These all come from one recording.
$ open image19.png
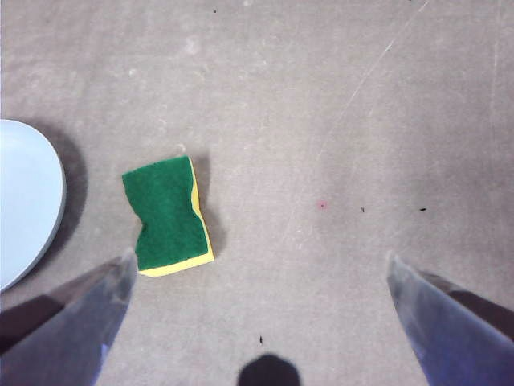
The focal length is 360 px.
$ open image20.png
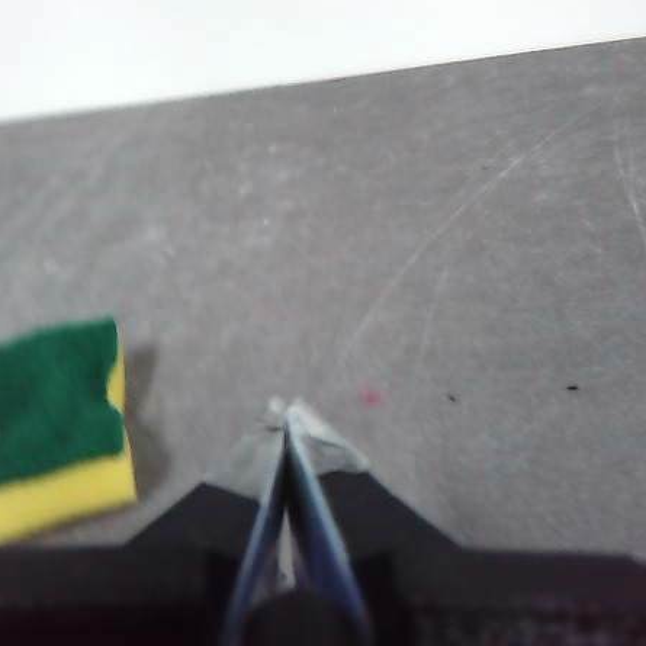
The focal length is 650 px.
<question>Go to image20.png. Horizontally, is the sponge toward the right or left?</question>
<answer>Left</answer>
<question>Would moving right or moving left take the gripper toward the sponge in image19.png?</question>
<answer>Left</answer>
